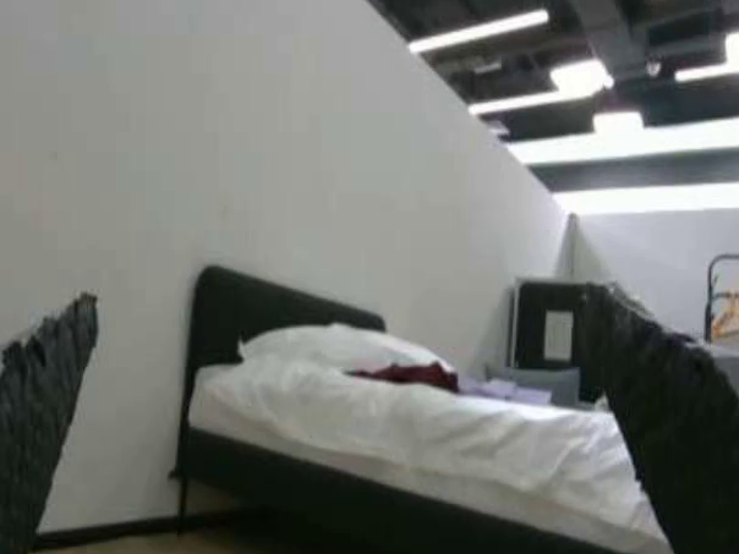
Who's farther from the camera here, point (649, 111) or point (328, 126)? point (649, 111)
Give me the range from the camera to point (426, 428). approximately 1.71 metres
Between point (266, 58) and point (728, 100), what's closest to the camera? point (266, 58)
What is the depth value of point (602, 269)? approximately 5.79 metres
